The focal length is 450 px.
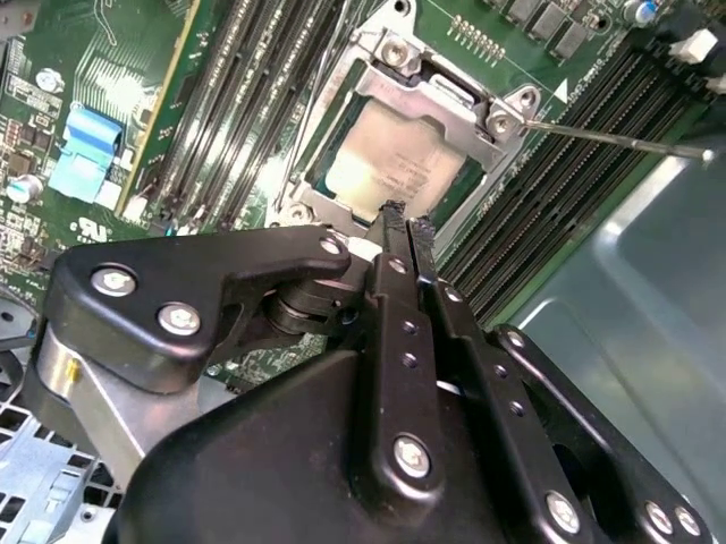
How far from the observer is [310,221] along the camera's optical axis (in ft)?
0.595

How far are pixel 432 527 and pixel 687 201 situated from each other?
16.6cm

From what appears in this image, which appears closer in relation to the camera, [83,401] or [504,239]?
[83,401]

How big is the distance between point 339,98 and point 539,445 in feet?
0.428

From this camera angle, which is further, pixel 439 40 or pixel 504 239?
pixel 504 239

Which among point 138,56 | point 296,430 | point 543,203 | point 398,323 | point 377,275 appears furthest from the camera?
point 543,203

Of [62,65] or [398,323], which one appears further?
[62,65]

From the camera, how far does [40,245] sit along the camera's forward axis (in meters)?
0.189

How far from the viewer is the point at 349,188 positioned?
0.565 ft

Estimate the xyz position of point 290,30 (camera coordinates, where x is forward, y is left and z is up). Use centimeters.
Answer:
(14.9, 2.3, 8.0)

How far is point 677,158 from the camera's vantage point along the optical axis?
17.7 cm

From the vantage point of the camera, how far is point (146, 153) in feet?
0.467

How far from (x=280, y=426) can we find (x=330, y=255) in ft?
0.173

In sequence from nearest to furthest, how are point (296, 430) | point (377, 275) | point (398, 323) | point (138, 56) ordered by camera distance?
point (296, 430) → point (398, 323) → point (377, 275) → point (138, 56)

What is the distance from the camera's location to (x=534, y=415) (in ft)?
0.275

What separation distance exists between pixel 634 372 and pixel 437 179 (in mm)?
97

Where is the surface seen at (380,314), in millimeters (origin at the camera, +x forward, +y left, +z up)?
(94, -4, -9)

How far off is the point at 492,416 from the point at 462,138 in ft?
0.377

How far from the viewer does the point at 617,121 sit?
16.9 cm

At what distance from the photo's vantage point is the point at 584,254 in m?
0.195

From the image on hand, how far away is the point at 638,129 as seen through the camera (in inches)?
6.68

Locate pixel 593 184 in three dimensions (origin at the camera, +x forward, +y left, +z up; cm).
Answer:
(18.2, -9.5, 3.5)

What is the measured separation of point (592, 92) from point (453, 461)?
145 millimetres
